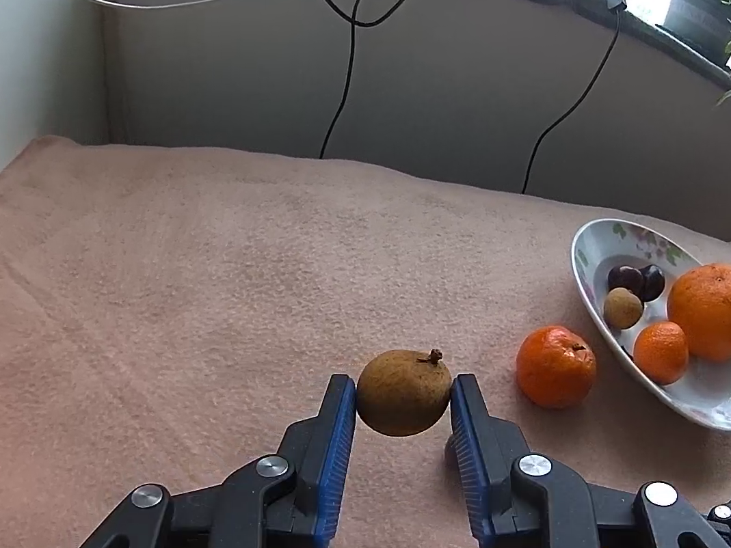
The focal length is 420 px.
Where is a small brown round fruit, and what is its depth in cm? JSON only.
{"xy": [403, 392], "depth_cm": 11.5}
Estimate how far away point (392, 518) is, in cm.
14.2
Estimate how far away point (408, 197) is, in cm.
29.4
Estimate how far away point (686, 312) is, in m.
0.233
